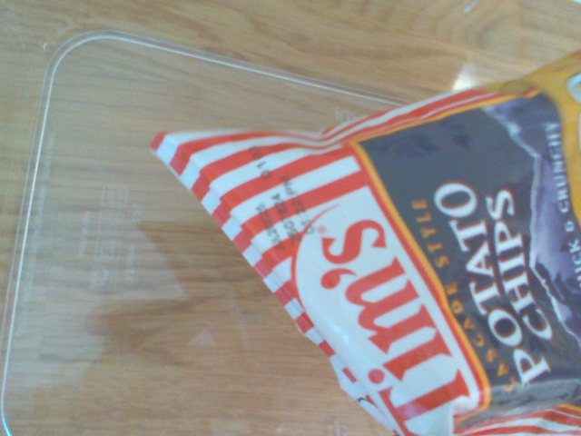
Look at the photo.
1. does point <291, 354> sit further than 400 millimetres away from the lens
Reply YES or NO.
NO
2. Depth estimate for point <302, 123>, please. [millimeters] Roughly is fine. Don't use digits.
Two hundred twenty-seven millimetres
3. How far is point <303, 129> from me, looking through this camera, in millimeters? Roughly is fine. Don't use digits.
Two hundred twenty-six millimetres
